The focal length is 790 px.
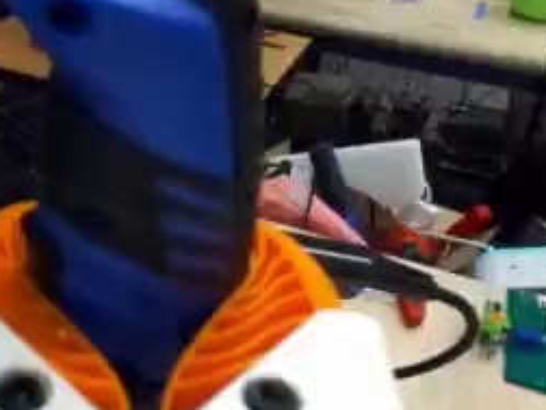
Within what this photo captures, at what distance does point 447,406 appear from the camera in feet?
2.407

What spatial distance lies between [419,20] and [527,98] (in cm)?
68.5

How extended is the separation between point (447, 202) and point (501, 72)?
571 millimetres

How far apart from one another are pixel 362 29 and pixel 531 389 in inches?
59.66

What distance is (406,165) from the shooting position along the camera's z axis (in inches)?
46.68

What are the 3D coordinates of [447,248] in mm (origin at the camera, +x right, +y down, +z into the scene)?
(219, 55, 1091)

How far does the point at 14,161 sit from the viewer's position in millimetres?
995

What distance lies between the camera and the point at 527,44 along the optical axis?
222.8 cm

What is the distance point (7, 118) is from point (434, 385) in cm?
69.2

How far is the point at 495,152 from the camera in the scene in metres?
2.887

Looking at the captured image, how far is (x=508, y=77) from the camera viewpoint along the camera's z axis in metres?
2.137

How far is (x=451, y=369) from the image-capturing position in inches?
30.64

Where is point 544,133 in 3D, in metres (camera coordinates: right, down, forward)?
(0.829, -0.227, 2.685)

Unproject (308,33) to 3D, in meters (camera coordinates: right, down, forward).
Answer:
(0.090, -0.462, 2.181)

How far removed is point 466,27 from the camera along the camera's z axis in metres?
2.306

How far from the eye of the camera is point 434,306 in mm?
867
